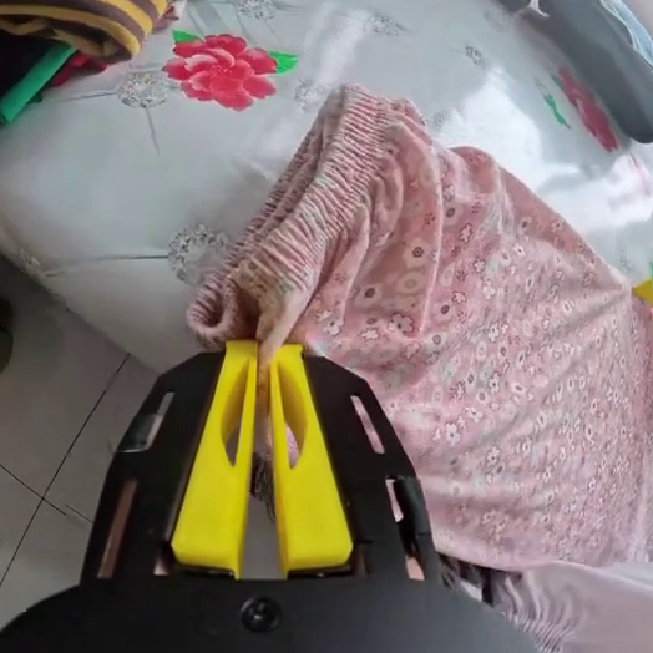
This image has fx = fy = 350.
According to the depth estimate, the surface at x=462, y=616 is 46 millimeters from the camera.
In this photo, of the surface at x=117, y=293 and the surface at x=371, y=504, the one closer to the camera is the surface at x=371, y=504.
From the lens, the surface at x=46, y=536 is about 880 millimeters away.
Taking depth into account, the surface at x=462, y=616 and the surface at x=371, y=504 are 31 millimeters apart.
